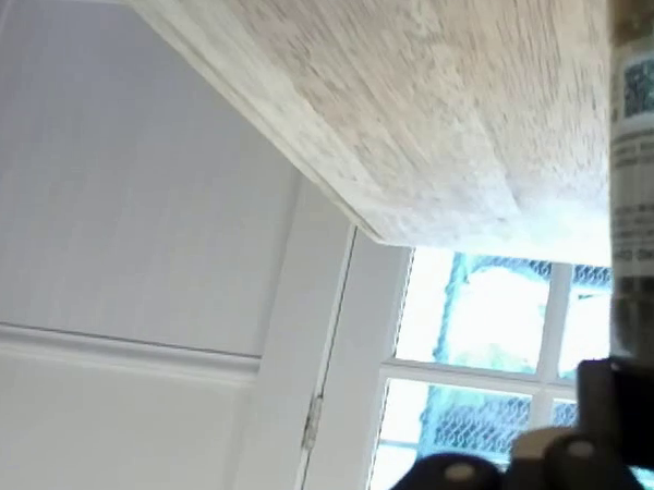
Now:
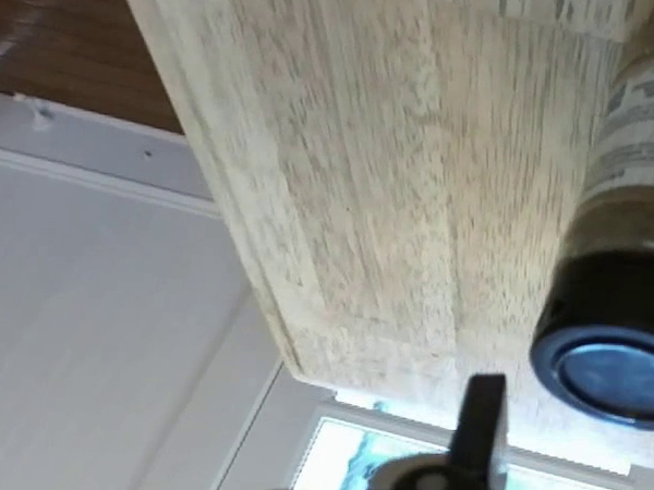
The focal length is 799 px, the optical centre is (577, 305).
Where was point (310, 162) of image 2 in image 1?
[327, 87]
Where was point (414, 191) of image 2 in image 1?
[439, 99]
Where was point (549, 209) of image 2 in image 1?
[582, 99]
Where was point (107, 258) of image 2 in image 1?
[179, 78]
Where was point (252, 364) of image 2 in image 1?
hidden
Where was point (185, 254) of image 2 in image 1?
hidden
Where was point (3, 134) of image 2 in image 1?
out of view
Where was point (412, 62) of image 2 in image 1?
out of view
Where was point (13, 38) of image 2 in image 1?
out of view
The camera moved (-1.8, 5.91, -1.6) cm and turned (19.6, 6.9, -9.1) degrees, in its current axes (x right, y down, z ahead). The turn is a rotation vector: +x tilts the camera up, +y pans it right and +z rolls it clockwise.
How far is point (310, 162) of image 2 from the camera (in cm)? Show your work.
Match in image 1: (327, 87)
Lens distortion: small
Without the rotation = (327, 87) rotated by (-19.6, -6.9, 9.1) degrees = (246, 317)
Disparity in y = 317 - 162 = 155 px
Pixels from centre = 317 - 305 = 12 px
Depth = (focal length * move down - pixels from centre * move ahead) / disparity = (799 * 5.91 - 12 * (-1.6)) / 155 = (4722.09 - (-19.2)) / 155 = 4741.29 / 155 = 30.6 cm
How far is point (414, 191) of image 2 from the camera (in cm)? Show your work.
Match in image 1: (439, 99)
Lens distortion: small
Without the rotation = (439, 99) rotated by (-19.6, -6.9, 9.1) degrees = (356, 348)
Disparity in y = 348 - 191 = 157 px
Pixels from centre = 348 - 305 = 43 px
Depth = (focal length * move down - pixels from centre * move ahead) / disparity = (799 * 5.91 - 43 * (-1.6)) / 157 = (4722.09 - (-68.8)) / 157 = 4790.89 / 157 = 30.5 cm
